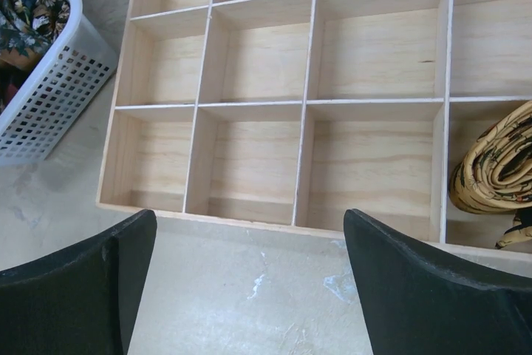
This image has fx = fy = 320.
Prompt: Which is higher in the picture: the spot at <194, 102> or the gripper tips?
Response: the spot at <194, 102>

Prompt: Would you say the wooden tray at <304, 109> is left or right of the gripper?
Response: right

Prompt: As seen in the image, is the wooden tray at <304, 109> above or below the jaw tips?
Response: above

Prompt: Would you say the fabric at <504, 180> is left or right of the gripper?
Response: right

